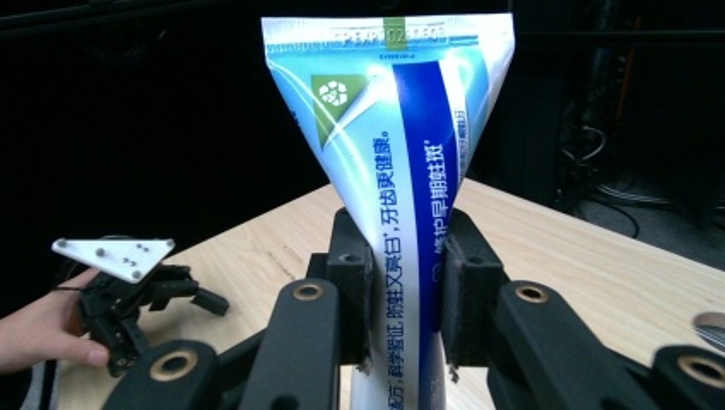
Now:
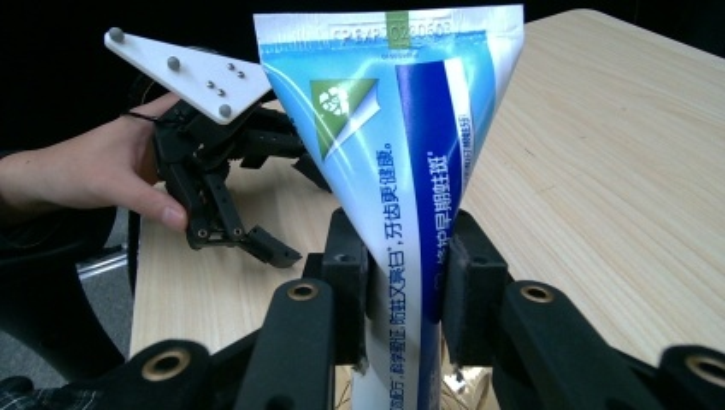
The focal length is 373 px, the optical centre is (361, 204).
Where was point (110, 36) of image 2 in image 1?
[57, 244]
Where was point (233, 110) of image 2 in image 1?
[141, 272]
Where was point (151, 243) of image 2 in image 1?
[69, 391]
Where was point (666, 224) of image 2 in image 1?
hidden
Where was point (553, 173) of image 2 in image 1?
hidden
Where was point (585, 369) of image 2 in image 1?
on the gripper
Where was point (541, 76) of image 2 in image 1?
hidden
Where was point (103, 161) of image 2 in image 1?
[37, 326]
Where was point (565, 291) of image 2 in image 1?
hidden
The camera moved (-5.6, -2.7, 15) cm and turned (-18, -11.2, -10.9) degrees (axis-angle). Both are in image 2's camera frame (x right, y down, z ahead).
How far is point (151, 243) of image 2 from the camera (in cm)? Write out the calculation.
Match in image 1: (69, 391)
Lens distortion: small
Corrected for the turn = (69, 391) rotated by (18, 11.2, 10.9) degrees = (174, 208)
Shift in y = 208 − 243 = -35 px
Pixels from centre = 208 − 204 = 4 px
Depth = (focal length × move down − pixels from centre × move ahead) ÷ shift = (373 × (-2.7) − 4 × 15) ÷ (-35) = (-1007.1 − 60) ÷ (-35) = -1067.1 ÷ (-35) = 30.5 cm
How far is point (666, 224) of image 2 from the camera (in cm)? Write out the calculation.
Match in image 1: hidden, so can't triangulate
Depth ≈ 25.7 cm
